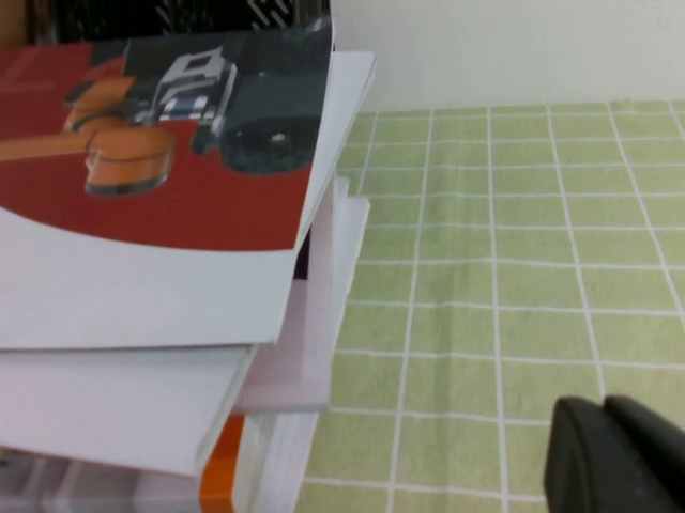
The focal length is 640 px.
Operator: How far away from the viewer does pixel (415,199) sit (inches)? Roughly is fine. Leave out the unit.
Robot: 17
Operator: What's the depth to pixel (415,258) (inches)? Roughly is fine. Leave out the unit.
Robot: 15
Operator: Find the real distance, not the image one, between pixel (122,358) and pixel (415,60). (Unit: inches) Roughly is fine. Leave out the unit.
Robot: 16
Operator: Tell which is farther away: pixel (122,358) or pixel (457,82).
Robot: pixel (457,82)
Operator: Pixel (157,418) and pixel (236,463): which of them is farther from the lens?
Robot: pixel (236,463)
